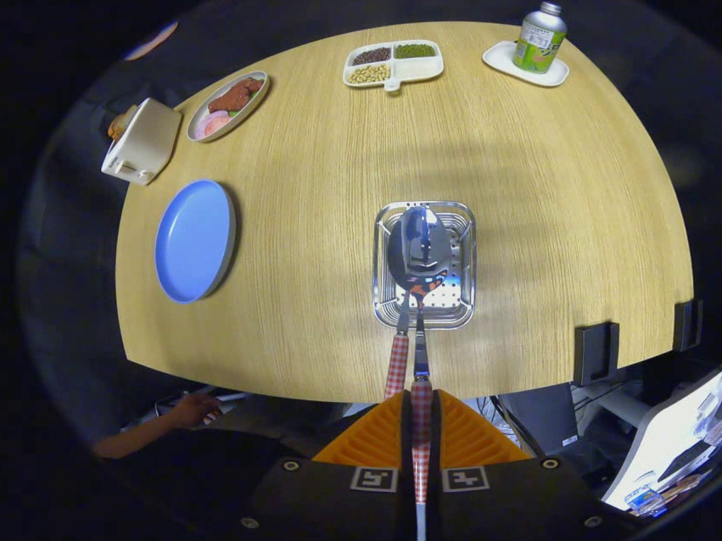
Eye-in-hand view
Checking: how far is the spot at pixel (x=349, y=469) from my camera right now?

6.5 centimeters.

So how far away from us is the spot at pixel (x=550, y=269) in this picture?

24.5 centimeters.

depth of the spot at pixel (x=562, y=112)

24.5 centimeters.

How far do you reckon the spot at pixel (x=550, y=269) is from the spot at pixel (x=562, y=112)?

26.3 centimeters.

Determine the distance from the spot at pixel (x=618, y=143) to the spot at pixel (x=314, y=291).

47.1 centimeters.

How far off is the spot at pixel (x=599, y=361) from whoever took this picture?

20.5 centimeters.

distance camera the spot at pixel (x=529, y=347)

24.5 centimeters.

